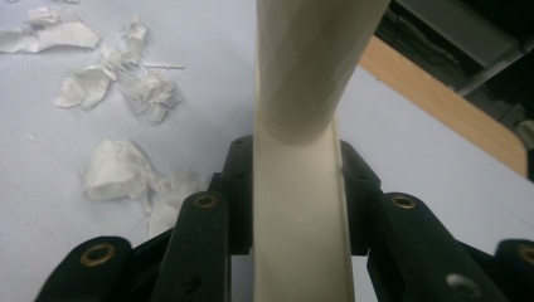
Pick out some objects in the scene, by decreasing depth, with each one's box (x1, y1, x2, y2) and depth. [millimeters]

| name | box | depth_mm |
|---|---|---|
| crumpled white tissue | [123, 14, 149, 64] | 200 |
| crumpled white tissue | [99, 45, 130, 72] | 185 |
| crumpled white tissue | [121, 72, 183, 123] | 182 |
| crumpled white tissue | [0, 8, 101, 53] | 180 |
| crumpled white tissue | [54, 63, 117, 109] | 170 |
| crumpled white tissue | [149, 169, 209, 238] | 157 |
| crumpled white tissue | [83, 140, 156, 201] | 136 |

